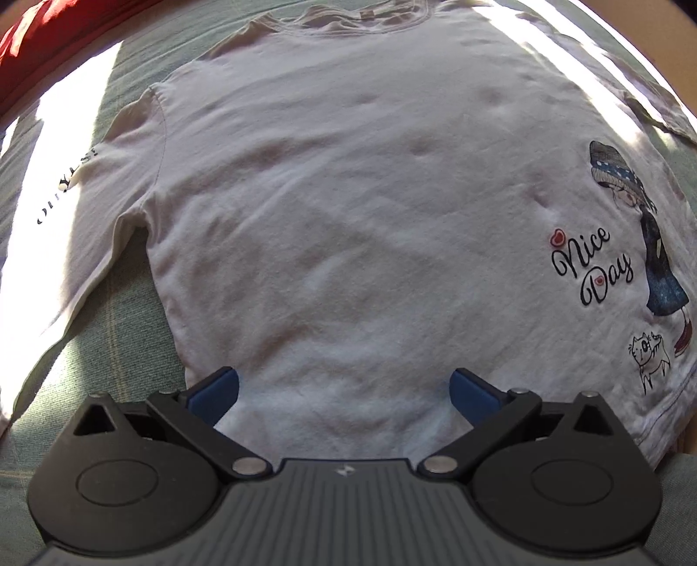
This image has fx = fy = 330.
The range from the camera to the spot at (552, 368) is 15.2 centimeters.
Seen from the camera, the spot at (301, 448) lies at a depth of 14.4 centimeters.
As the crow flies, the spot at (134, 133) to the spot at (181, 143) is 7.0 centimeters.
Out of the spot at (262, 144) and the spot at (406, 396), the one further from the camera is the spot at (262, 144).
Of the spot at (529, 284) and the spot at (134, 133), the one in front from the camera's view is the spot at (529, 284).
